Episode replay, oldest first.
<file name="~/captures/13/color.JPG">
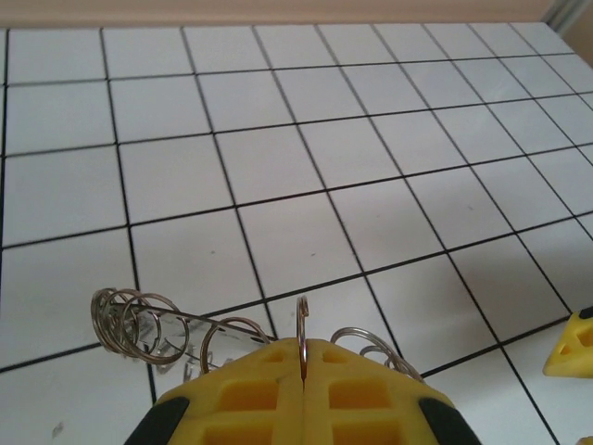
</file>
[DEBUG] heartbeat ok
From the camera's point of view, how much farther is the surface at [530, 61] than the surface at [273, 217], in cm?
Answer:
26.1
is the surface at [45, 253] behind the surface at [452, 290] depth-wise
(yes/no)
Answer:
no
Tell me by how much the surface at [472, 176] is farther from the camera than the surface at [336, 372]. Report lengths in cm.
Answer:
37.5
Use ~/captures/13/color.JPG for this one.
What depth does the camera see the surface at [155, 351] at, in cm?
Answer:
28.1
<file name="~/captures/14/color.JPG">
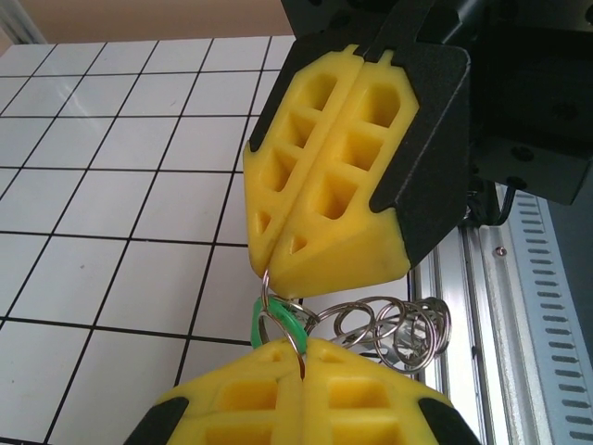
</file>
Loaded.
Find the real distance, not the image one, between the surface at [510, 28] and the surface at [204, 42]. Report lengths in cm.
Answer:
61.2
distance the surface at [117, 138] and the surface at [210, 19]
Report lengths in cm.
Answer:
29.9
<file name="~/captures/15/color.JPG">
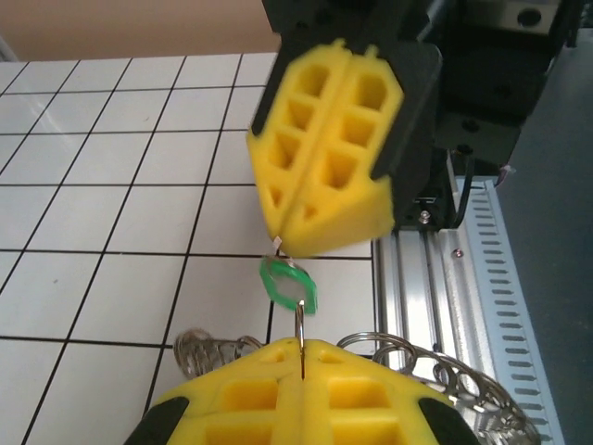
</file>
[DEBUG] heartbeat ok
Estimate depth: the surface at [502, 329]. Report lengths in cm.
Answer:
32.7
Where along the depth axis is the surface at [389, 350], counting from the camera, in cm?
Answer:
32.2
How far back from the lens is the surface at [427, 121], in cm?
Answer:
11.0
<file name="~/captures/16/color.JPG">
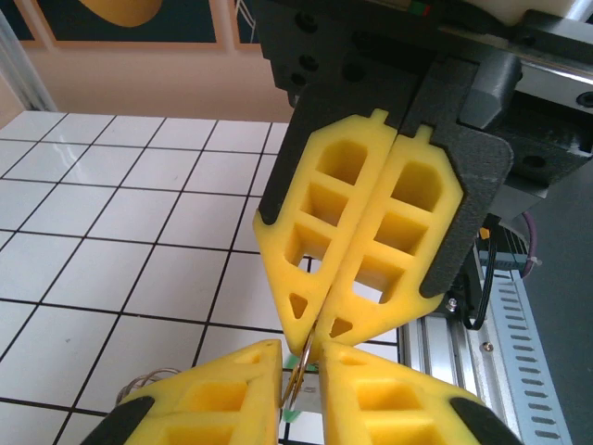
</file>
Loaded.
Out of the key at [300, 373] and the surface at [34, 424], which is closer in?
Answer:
key at [300, 373]
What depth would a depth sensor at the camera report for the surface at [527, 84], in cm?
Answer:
9.6
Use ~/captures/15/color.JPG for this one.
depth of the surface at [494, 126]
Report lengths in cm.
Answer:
13.2
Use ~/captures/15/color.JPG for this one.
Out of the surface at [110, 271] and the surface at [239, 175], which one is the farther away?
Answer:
surface at [239, 175]
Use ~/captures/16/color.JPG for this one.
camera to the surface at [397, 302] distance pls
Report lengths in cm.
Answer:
9.0
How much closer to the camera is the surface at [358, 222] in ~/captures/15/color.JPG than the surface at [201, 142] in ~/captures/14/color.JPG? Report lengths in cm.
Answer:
36.4
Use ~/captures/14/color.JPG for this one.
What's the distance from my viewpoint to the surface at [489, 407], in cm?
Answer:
28.1
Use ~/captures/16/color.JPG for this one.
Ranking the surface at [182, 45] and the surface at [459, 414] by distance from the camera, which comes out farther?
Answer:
surface at [182, 45]
